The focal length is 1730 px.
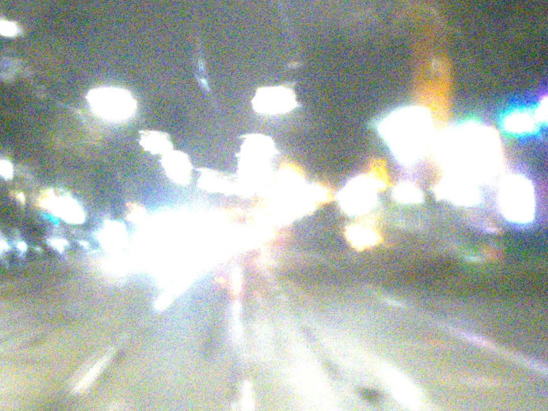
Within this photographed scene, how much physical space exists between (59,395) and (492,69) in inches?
961

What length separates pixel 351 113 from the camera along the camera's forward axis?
6563cm

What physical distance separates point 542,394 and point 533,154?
2985 cm

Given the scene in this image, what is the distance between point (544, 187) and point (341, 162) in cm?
2036

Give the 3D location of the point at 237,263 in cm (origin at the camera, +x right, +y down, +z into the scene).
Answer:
(-167, 265, 7855)

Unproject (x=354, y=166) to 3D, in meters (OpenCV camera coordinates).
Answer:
(3.03, -1.46, 65.57)

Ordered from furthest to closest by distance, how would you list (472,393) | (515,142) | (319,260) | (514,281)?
(319,260) > (515,142) > (514,281) > (472,393)

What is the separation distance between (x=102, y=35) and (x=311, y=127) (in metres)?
11.3

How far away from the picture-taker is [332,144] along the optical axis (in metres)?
65.7

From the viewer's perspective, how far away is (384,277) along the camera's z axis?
65.4 metres

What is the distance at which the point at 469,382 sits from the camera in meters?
18.0

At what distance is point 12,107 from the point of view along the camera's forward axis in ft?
217

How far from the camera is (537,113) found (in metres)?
38.0

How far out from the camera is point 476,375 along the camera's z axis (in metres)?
18.8

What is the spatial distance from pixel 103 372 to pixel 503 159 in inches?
1107

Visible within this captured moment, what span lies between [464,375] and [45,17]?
39.1m

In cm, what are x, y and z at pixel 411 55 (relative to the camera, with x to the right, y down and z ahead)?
(371, -403, 4697)

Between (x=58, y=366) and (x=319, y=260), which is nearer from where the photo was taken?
(x=58, y=366)

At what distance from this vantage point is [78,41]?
2280 inches

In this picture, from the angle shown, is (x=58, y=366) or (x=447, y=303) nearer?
(x=58, y=366)

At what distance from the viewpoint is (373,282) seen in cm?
6555

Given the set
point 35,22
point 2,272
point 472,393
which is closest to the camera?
point 472,393

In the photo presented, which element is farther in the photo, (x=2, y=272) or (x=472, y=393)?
(x=2, y=272)
